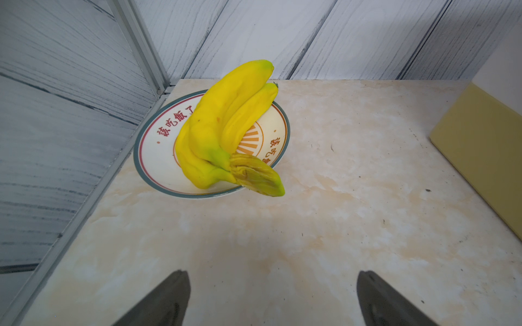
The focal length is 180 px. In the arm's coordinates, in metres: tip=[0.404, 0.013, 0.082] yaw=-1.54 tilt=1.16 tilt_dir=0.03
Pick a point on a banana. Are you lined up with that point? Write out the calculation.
Banana: pixel (242, 83)
Going straight down, the gripper lands at: (268, 298)
Gap right in the picture ≈ -0.029 m
Gap up in the picture ≈ 0.192 m
Picture right, in the arm's axes = (cos(yaw), sin(yaw)) = (cos(-1.54), sin(-1.54)) = (0.031, -1.000)
Picture up, in the arm's axes = (-sin(yaw), cos(yaw)) = (1.000, 0.031)
Move = gap right · picture right + gap up · picture up = -0.029 · (0.031, -1.000) + 0.192 · (1.000, 0.031) = (0.191, 0.035) m
New position = tip + move = (0.404, 0.013) + (0.191, 0.035) = (0.595, 0.048) m
Length of the move = √(0.191² + 0.035²) = 0.194 m
Lined up (within 0.02 m)? 0.194 ≥ 0.02, so no
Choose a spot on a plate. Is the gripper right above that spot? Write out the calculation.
Plate: pixel (263, 143)
Going straight down, the gripper lands at: (268, 298)
Gap right in the picture ≈ -0.004 m
Gap up in the picture ≈ 0.164 m
Picture right, in the arm's axes = (cos(yaw), sin(yaw)) = (cos(-1.54), sin(-1.54)) = (0.031, -1.000)
Picture up, in the arm's axes = (-sin(yaw), cos(yaw)) = (1.000, 0.031)
Move = gap right · picture right + gap up · picture up = -0.004 · (0.031, -1.000) + 0.164 · (1.000, 0.031) = (0.164, 0.009) m
New position = tip + move = (0.404, 0.013) + (0.164, 0.009) = (0.568, 0.022) m
Length of the move = √(0.164² + 0.009²) = 0.164 m
Lined up (within 0.02 m)? 0.164 ≥ 0.02, so no
